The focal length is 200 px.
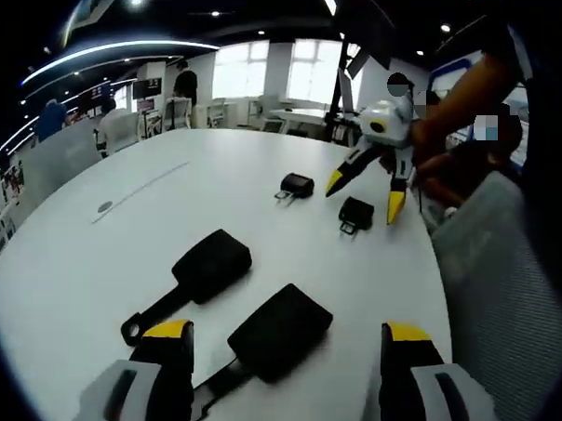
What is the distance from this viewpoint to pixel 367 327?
148 mm

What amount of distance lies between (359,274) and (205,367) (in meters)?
0.185

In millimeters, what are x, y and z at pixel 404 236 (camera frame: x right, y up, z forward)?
(198, -38, 271)

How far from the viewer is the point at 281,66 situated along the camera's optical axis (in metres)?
3.750

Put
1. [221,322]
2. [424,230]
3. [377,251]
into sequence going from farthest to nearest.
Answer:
1. [424,230]
2. [377,251]
3. [221,322]

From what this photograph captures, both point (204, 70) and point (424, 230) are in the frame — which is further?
point (204, 70)

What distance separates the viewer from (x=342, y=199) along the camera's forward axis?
0.347 meters

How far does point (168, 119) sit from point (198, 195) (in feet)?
9.020

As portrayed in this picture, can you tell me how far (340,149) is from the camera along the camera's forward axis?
675 millimetres

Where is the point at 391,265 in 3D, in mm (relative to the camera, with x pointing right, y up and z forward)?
(142, -68, 217)

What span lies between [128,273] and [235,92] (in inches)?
205.62

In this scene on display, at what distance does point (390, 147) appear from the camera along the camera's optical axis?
11.05 inches

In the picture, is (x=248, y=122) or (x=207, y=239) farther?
(x=248, y=122)

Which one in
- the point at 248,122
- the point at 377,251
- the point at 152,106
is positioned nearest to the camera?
the point at 377,251

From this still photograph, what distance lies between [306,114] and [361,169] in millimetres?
1991

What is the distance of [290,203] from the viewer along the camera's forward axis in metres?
0.321

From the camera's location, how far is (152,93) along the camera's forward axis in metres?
2.313

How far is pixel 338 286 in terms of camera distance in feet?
0.620

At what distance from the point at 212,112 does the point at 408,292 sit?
4619mm

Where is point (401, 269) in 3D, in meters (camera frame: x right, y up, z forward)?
(0.155, -0.073, 0.210)

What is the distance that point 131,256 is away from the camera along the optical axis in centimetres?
19.4

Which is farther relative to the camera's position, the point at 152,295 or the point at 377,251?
the point at 377,251

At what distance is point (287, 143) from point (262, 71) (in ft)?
14.882
